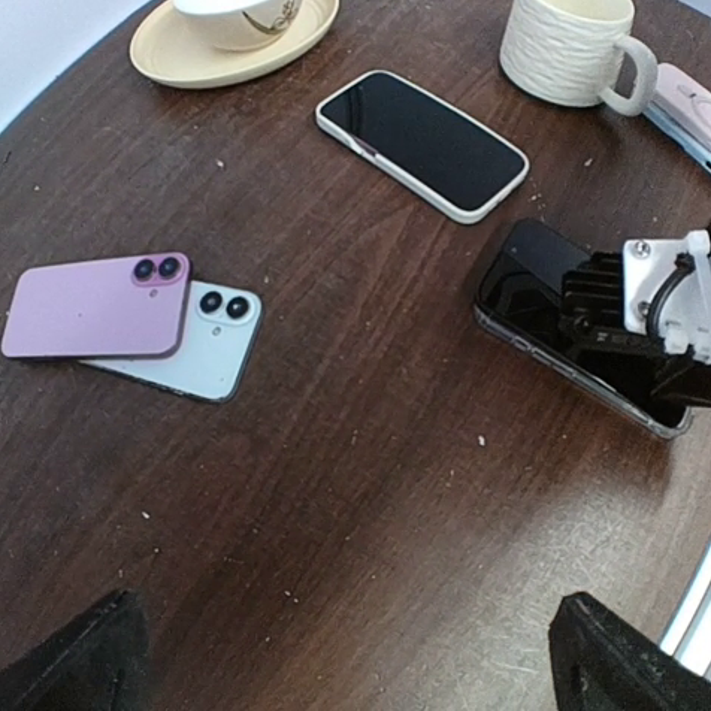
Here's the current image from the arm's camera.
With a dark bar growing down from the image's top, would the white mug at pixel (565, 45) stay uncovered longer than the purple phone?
no
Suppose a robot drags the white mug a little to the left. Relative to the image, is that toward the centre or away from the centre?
toward the centre
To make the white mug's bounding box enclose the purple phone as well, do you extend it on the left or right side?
left
